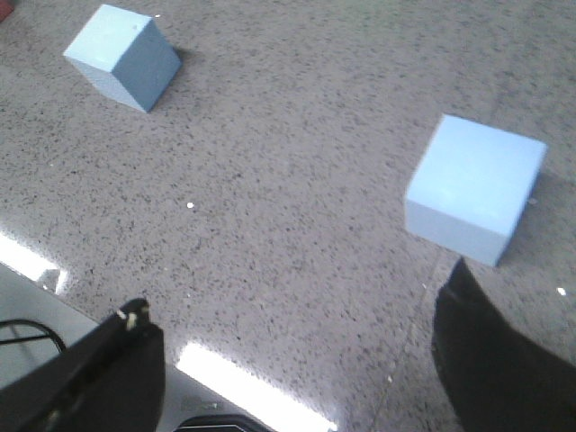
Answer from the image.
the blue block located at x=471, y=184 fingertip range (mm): 176
